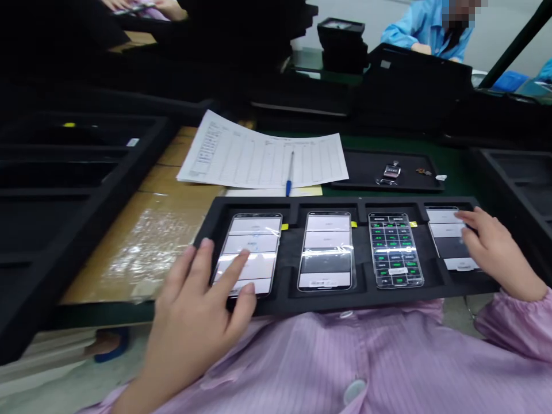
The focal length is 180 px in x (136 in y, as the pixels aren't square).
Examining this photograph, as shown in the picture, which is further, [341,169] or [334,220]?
[341,169]

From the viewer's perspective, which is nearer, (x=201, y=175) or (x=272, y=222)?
(x=272, y=222)

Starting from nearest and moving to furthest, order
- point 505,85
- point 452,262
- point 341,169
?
point 452,262 → point 341,169 → point 505,85

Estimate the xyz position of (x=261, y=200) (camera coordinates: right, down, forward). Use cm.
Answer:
(-2.2, -1.5, 34.9)

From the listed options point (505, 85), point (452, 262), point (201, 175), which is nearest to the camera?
point (452, 262)

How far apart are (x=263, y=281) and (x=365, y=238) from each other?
0.169 m

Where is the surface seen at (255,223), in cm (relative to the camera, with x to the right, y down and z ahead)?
(-3.0, 3.5, 34.2)

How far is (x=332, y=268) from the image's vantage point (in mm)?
266

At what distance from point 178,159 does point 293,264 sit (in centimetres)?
35.2

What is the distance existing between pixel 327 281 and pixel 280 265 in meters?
0.077

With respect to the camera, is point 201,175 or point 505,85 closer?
point 201,175

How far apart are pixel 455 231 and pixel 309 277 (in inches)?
10.69

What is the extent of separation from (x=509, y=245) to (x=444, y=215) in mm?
124

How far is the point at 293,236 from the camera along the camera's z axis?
31.7 centimetres

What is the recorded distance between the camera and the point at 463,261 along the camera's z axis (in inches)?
8.18

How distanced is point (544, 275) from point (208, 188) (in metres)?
0.618

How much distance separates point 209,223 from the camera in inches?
13.83

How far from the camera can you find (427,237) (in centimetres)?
25.2

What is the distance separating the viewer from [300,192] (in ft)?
1.217

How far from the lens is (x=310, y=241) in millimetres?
300

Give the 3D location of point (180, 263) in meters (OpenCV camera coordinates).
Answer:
(-0.092, 0.079, 0.257)

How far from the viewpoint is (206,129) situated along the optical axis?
448mm

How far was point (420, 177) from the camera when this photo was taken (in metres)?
0.321
